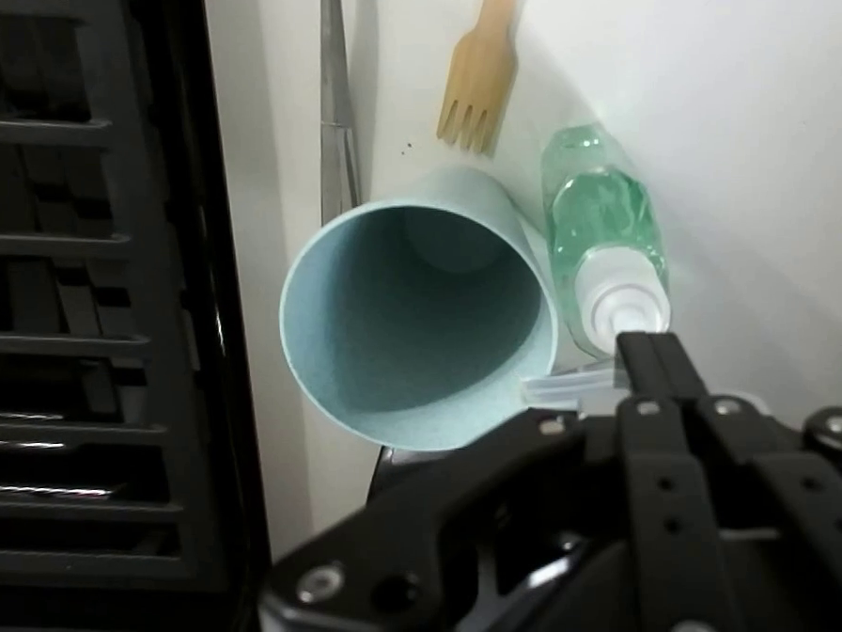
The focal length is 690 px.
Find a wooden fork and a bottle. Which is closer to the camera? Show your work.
Wooden fork: pixel (476, 85), depth ≈ 31.2 cm
Bottle: pixel (589, 287), depth ≈ 19.9 cm
Compare the depths: 19.9 < 31.2
Answer: bottle
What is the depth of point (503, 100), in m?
0.32
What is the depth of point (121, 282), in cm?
35.3
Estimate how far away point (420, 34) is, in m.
0.31
